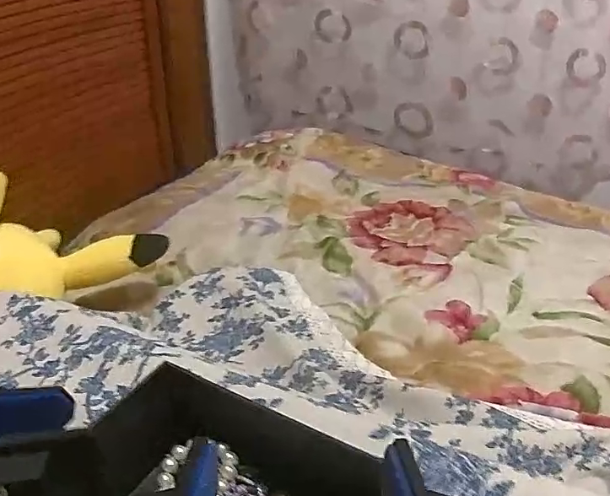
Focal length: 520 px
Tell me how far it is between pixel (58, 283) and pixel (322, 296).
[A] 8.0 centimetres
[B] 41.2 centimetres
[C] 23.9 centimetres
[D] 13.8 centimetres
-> B
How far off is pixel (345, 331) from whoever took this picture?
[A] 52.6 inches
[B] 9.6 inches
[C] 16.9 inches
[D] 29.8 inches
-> D
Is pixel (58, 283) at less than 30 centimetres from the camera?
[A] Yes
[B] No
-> B
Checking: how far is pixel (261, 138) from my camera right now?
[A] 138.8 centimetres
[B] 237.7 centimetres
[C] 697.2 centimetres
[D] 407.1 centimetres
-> A
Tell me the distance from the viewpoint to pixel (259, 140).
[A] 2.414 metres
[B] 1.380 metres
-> B
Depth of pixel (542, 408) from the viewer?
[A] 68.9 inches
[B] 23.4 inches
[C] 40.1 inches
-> B
